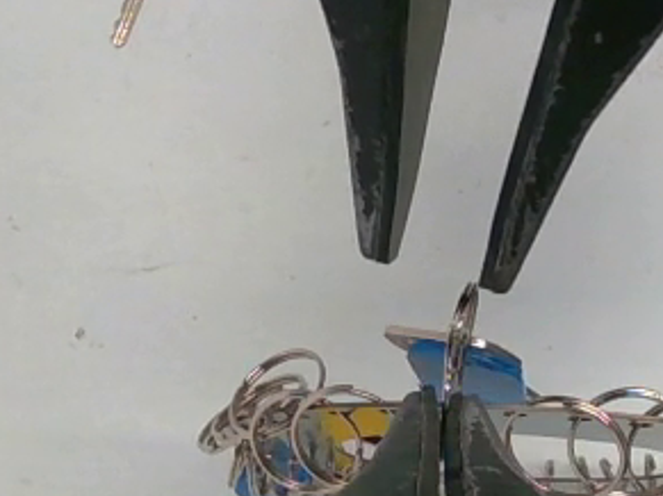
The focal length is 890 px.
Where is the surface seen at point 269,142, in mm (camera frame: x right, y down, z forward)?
(-24, -42, 370)

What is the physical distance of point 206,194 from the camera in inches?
14.49

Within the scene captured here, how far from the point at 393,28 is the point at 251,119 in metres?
0.261

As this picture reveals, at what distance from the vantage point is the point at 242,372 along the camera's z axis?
1.104 feet

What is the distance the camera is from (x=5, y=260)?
38.0 centimetres

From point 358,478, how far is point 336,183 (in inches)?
10.04

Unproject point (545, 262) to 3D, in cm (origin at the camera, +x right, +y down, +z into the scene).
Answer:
(7.9, 0.5, 32.3)

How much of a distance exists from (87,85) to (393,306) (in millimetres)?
170

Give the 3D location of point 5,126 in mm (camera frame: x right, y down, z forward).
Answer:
(-137, -51, 404)

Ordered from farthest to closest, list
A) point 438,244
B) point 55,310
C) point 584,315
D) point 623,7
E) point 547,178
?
point 55,310 > point 438,244 > point 584,315 > point 547,178 > point 623,7

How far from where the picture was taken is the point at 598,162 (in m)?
0.332

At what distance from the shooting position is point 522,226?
0.135 m

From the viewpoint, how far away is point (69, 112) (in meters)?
0.399

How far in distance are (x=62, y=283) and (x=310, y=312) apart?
4.07 inches

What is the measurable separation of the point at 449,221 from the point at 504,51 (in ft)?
0.252

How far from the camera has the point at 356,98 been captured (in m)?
0.129

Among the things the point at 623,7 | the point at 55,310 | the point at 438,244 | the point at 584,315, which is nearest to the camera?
the point at 623,7

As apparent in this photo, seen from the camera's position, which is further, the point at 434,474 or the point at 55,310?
the point at 55,310

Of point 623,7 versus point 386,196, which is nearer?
point 623,7

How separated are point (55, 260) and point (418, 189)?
0.148 metres

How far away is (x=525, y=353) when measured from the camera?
0.312m

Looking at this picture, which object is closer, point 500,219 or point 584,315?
point 500,219

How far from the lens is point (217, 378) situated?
0.338 m
